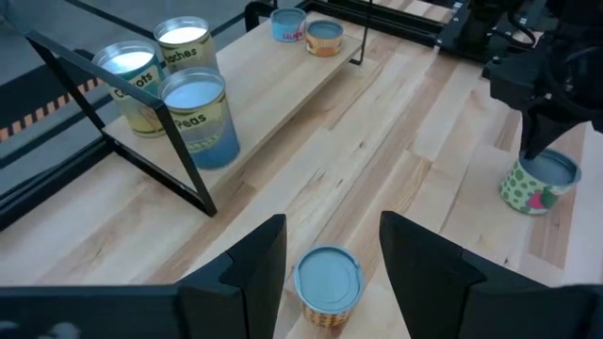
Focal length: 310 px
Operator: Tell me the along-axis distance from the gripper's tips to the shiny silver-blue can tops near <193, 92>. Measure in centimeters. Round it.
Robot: I'd say 22 cm.
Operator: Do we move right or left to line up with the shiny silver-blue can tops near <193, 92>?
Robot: Left, no doubt.
